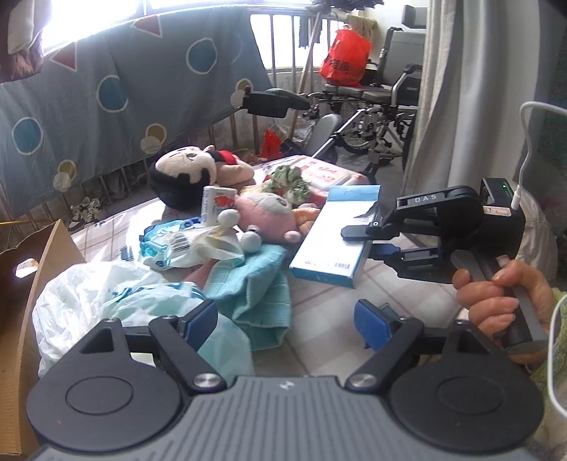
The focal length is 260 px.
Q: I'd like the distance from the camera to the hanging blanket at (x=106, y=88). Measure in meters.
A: 0.975 meters
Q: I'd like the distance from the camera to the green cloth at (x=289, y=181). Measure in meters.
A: 0.445 meters
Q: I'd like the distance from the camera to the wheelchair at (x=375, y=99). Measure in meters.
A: 1.017 meters
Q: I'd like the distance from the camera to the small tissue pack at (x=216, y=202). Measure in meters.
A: 0.362 meters
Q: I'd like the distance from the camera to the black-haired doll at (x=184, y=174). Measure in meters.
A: 0.443 meters
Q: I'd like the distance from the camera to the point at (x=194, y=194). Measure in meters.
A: 0.455 meters
